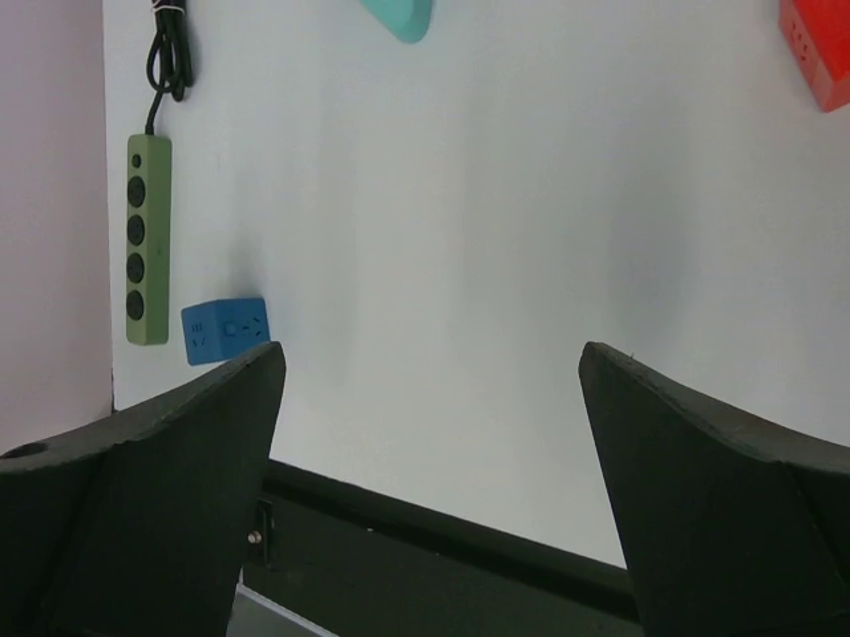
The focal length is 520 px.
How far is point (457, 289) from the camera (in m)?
0.429
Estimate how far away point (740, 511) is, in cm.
7.9
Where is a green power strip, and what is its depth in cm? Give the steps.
Position in the image: (149, 151)
Edge pixels: (148, 136), (148, 344)
Size in the image = 344 - 136 = 208 px
True size ≈ 24.7 cm
Distance = focal length · true size / size in the image = 520 · 24.7 / 208 = 61.8 cm
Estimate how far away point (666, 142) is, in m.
0.346
